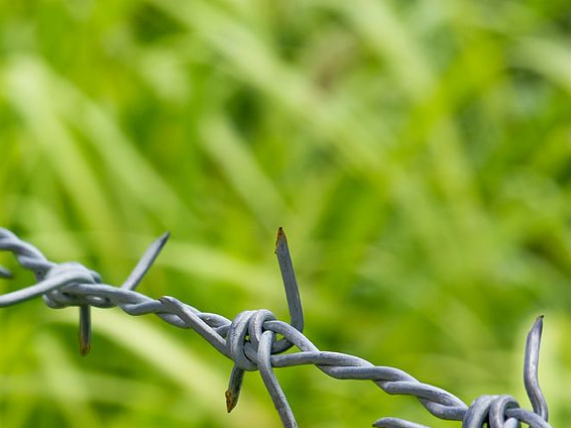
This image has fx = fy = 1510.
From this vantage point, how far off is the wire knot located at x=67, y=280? 16.2 inches
